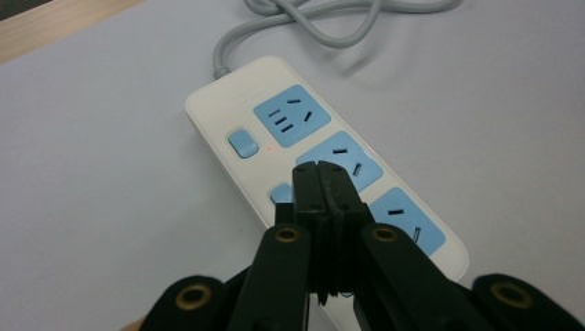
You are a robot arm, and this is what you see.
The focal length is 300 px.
- pixel (193, 299) vs the strip at (236, 104) farther: the strip at (236, 104)
- pixel (564, 80)/pixel (57, 218) farther from lens: pixel (564, 80)
- nearest to cam (pixel (508, 210)|pixel (334, 33)): pixel (508, 210)
- depth of pixel (109, 57): 23.6 cm
- pixel (326, 42) range from camera: 21.9 cm
